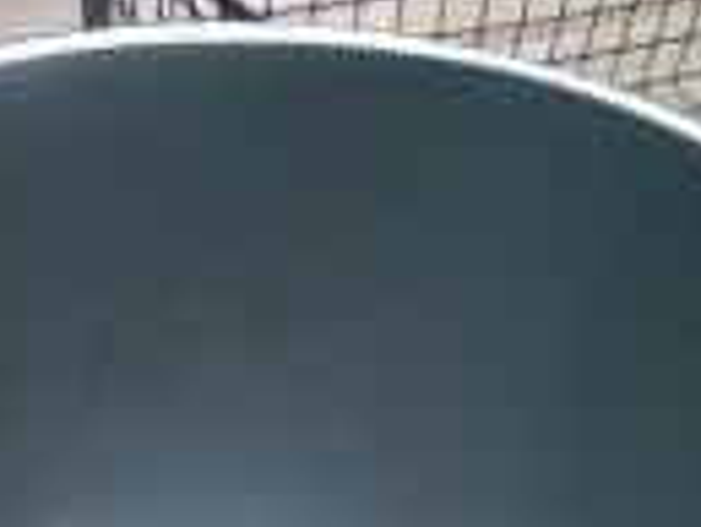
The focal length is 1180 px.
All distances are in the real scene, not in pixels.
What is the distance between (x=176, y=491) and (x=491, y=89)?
0.167 feet

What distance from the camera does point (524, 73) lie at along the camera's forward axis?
0.10 m

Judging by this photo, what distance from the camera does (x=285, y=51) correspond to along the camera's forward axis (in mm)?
98

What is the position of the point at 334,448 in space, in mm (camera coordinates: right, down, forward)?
(-2, 18, 117)

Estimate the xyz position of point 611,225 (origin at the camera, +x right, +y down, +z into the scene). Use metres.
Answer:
(0.019, -0.003, 0.096)

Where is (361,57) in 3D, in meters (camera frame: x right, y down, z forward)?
(0.000, -0.016, 0.099)

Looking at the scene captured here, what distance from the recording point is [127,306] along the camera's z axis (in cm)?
10.5

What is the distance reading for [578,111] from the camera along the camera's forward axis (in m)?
0.10

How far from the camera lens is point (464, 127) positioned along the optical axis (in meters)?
0.10

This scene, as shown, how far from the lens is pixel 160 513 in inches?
4.70

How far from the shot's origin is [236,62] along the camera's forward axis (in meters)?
0.10

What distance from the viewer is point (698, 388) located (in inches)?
3.57

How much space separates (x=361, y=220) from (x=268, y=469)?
3.0cm

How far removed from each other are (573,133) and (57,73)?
40 mm

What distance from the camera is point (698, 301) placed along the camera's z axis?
0.297 ft
